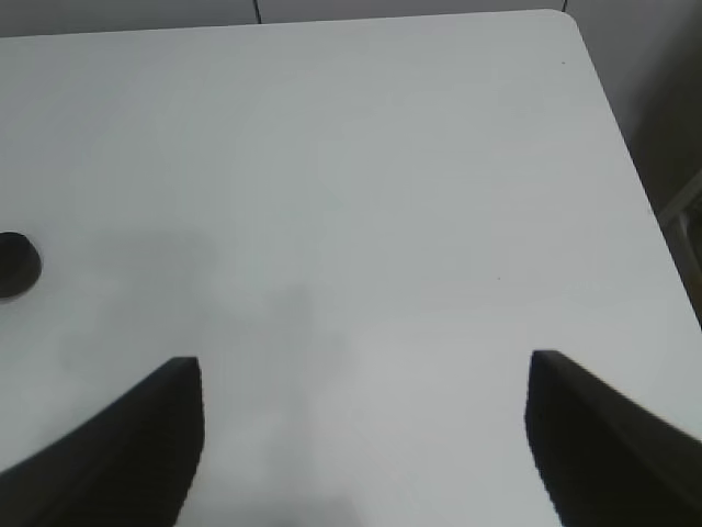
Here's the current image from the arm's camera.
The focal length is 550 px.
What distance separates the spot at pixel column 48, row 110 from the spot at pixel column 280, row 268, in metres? Roughly 0.281 m.
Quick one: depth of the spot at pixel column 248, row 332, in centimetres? Roughly 38.0 cm.
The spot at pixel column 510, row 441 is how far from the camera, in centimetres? Roughly 9.7 cm.
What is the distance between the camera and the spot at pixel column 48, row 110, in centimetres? Roughly 50.5 cm.
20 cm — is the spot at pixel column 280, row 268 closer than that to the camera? No.
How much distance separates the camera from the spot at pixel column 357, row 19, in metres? Roughly 0.604 m.
